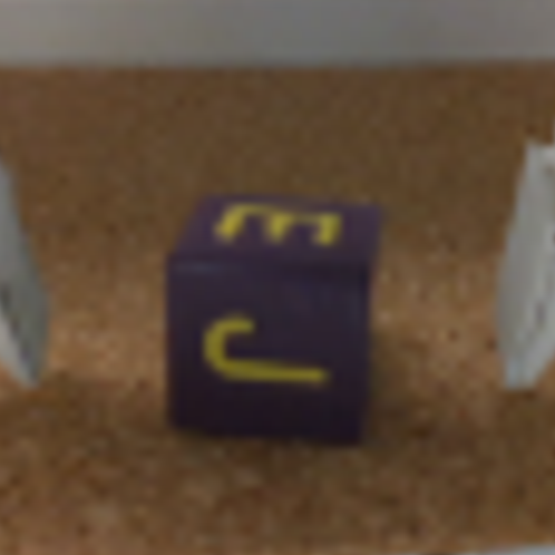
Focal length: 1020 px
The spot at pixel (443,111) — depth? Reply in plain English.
Looking through the camera, the spot at pixel (443,111) is about 37.8cm away.
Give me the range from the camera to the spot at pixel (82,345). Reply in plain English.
The camera sees the spot at pixel (82,345) at a depth of 21.6cm.
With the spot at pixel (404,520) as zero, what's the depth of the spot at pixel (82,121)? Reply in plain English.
From the camera, the spot at pixel (82,121) is more distant than the spot at pixel (404,520) by 19.1cm.
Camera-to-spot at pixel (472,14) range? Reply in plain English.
Seen from the camera, the spot at pixel (472,14) lies at a depth of 44.7cm.
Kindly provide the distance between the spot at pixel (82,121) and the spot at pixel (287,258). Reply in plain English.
The distance from the spot at pixel (82,121) to the spot at pixel (287,258) is 20.1cm.
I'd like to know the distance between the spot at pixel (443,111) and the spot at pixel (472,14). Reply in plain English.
A straight line from the spot at pixel (443,111) to the spot at pixel (472,14) would be 9.0cm long.
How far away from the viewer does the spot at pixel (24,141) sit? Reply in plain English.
The distance from the camera to the spot at pixel (24,141) comes out to 33.6cm.
